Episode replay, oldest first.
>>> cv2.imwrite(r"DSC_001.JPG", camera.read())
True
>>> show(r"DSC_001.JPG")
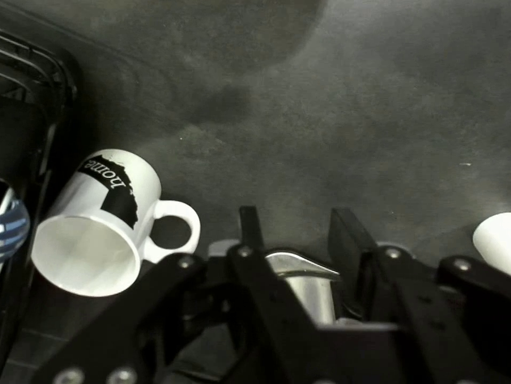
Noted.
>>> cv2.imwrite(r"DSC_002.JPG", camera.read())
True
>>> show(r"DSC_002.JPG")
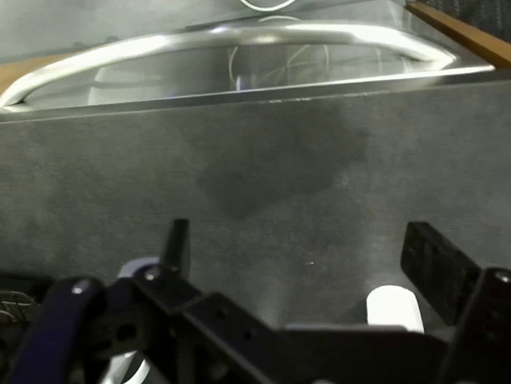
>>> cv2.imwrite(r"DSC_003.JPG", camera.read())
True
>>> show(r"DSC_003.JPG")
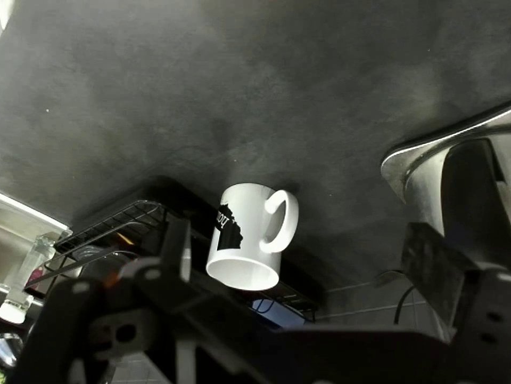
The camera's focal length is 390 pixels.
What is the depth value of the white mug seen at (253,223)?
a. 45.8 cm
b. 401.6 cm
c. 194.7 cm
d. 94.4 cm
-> a.
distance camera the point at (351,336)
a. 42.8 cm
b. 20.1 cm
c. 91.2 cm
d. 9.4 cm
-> d.
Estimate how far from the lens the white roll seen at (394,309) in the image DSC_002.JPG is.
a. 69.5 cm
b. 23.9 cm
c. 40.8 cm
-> c.
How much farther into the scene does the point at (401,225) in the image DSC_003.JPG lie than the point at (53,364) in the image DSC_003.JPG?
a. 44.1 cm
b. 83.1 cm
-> a.
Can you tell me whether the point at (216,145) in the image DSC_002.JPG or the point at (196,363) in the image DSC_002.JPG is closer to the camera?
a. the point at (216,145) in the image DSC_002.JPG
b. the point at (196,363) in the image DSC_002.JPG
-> b.
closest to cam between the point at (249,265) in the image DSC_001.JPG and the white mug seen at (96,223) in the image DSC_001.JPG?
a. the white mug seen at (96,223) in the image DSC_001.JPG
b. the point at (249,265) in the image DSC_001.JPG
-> b.
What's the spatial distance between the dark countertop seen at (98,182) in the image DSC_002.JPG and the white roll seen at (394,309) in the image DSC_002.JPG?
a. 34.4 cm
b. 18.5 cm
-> a.
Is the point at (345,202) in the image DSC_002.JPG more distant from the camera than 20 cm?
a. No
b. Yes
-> b.
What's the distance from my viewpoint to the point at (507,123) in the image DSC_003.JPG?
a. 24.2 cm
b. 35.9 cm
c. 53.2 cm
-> b.
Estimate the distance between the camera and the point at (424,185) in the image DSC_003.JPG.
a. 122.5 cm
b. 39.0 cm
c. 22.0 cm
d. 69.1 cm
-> b.
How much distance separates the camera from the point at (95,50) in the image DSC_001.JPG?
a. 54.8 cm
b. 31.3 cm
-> b.
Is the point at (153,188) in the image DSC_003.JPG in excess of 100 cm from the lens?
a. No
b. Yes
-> a.
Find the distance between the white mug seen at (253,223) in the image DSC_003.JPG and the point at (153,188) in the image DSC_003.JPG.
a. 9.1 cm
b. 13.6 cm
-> b.
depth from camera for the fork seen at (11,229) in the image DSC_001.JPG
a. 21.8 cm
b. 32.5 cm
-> a.
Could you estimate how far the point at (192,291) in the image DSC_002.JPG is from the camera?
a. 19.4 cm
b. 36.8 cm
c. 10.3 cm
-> c.
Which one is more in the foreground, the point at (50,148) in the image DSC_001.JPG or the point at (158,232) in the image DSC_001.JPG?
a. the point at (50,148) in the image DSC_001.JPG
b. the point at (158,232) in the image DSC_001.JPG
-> a.
